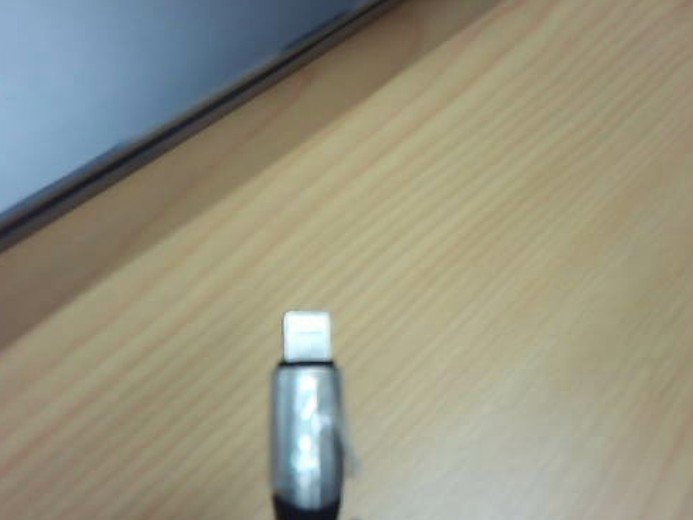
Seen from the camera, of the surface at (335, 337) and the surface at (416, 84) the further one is the surface at (416, 84).
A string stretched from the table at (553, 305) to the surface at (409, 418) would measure 6.2 cm.
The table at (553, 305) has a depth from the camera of 19.8 cm.
